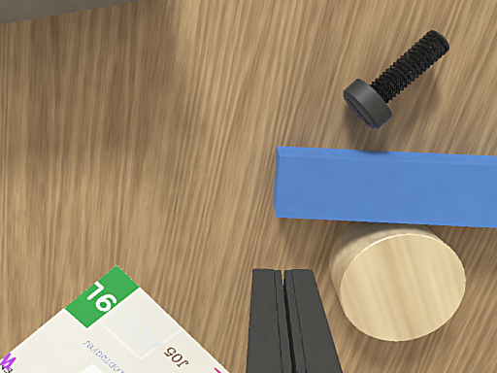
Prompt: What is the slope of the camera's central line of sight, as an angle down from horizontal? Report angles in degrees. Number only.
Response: 73

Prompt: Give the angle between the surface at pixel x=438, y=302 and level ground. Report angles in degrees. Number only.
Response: 0

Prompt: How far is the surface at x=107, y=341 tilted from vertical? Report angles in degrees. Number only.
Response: 90

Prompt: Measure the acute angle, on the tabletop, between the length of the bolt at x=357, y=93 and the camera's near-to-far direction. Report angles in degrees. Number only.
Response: 42

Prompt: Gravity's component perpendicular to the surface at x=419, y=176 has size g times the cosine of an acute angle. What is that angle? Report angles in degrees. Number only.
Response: 0

